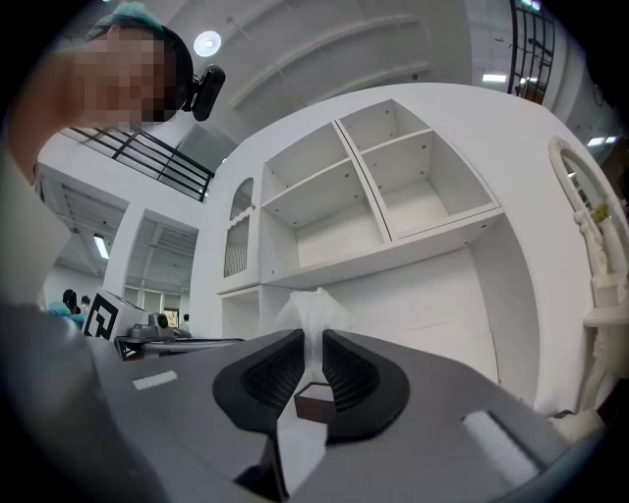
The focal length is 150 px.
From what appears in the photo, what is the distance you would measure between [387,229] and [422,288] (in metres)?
0.282

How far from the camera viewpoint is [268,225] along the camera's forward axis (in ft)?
1.928

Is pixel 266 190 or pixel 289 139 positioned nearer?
pixel 266 190

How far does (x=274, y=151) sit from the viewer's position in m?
1.228

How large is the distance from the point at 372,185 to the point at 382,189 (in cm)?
24.3

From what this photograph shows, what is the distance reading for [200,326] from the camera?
1.119m

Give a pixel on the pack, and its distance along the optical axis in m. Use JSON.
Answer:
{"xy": [313, 309], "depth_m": 0.109}

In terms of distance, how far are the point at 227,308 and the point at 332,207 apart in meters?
0.648

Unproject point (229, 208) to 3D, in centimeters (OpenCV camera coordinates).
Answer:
(-46.1, -23.9, 72.2)

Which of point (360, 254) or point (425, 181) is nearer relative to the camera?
point (360, 254)

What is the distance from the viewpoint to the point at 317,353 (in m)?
0.100

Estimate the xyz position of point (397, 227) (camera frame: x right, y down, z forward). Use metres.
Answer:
(0.321, -0.099, 0.530)

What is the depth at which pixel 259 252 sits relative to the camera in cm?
50.0

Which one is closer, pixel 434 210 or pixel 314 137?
pixel 434 210

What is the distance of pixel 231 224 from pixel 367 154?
64.2 centimetres

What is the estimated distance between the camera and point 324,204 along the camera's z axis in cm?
61.9

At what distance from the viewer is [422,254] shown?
1.268ft

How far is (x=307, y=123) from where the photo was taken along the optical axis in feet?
3.720
